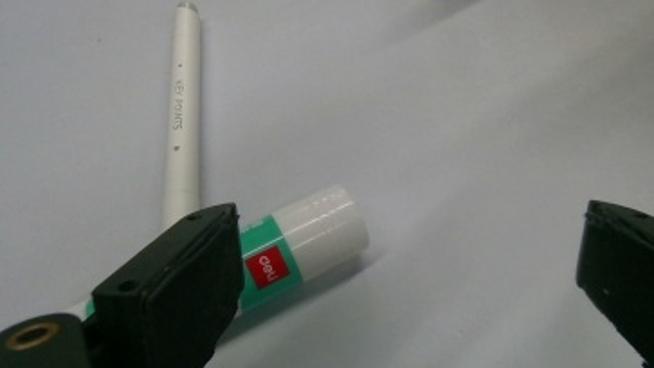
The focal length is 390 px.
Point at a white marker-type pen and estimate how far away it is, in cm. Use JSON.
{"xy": [182, 116], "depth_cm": 16.2}
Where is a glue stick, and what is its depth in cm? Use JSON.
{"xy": [298, 248], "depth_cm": 12.2}
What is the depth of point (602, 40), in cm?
22.3
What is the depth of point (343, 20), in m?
0.219
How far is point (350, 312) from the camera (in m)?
0.136
